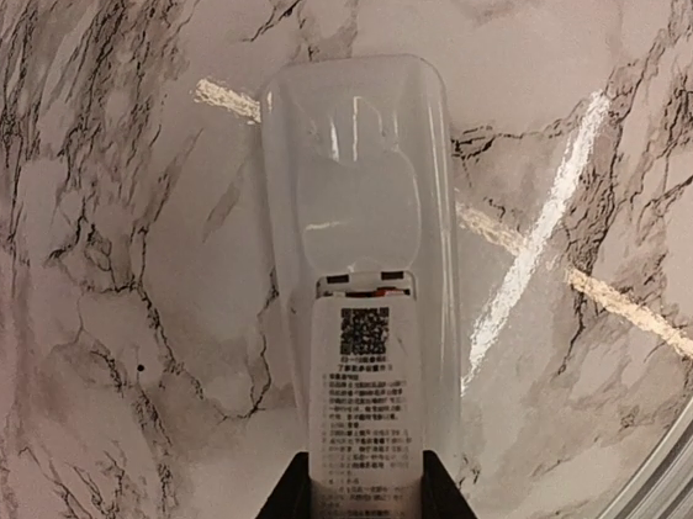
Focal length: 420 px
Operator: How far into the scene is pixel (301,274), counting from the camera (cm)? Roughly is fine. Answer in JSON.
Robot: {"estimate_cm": 11}
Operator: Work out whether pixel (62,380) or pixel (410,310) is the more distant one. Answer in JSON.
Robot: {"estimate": "pixel (62,380)"}
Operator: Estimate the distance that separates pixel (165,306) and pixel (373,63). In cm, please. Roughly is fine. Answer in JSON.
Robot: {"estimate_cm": 10}
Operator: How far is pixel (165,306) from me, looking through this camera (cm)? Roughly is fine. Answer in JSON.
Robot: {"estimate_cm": 13}
